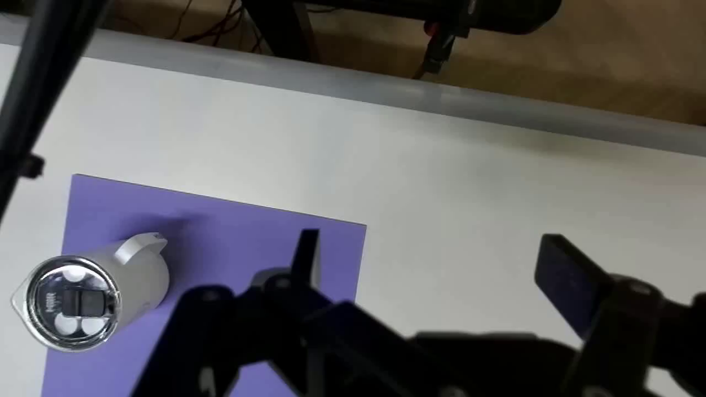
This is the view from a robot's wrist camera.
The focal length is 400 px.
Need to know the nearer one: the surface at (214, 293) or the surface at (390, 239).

The surface at (214, 293)

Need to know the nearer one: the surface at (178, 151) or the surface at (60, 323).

The surface at (60, 323)

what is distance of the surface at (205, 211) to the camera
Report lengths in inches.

About 17.5 in

